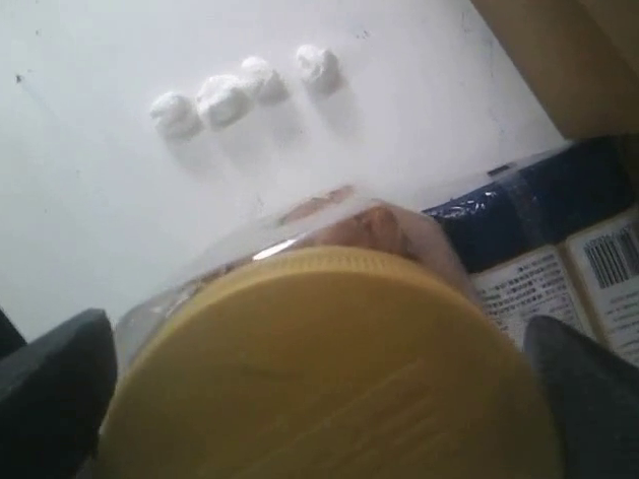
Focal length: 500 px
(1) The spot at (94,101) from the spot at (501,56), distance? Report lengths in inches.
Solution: 7.8in.
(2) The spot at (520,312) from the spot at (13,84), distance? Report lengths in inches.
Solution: 10.5in.
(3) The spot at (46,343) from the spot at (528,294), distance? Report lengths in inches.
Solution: 8.3in.
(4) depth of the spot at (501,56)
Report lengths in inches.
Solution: 9.7in.
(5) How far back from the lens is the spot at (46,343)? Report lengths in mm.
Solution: 99mm.
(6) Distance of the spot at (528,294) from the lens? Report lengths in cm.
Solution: 24.4cm.
